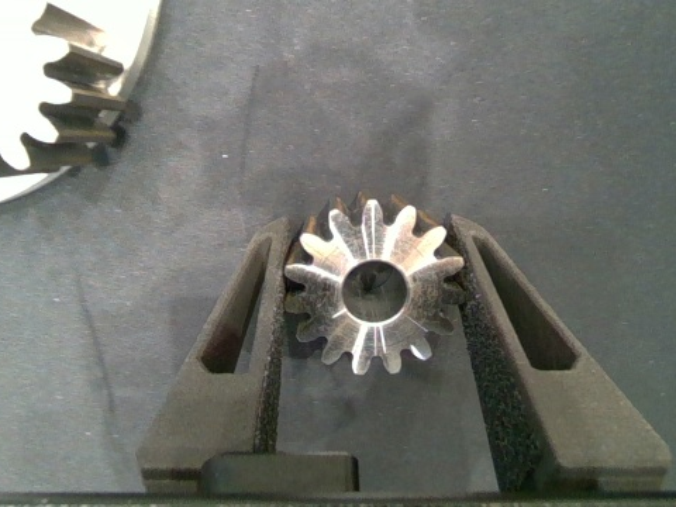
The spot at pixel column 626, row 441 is 6.8 cm above the table.
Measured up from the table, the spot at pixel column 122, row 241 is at 0.0 cm.
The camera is 12.5 cm above the table.
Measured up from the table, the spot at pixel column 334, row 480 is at 7.6 cm.
